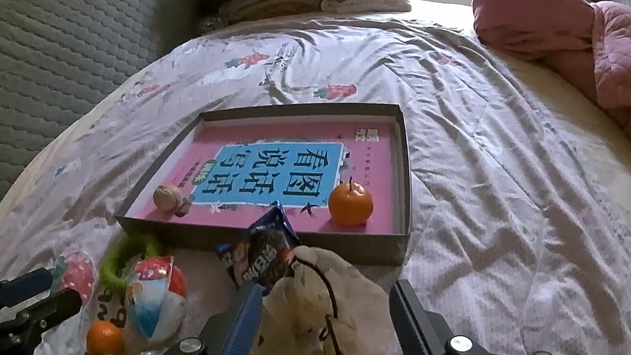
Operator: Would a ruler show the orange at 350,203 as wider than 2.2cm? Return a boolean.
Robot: true
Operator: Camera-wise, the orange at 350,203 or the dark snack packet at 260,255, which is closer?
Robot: the dark snack packet
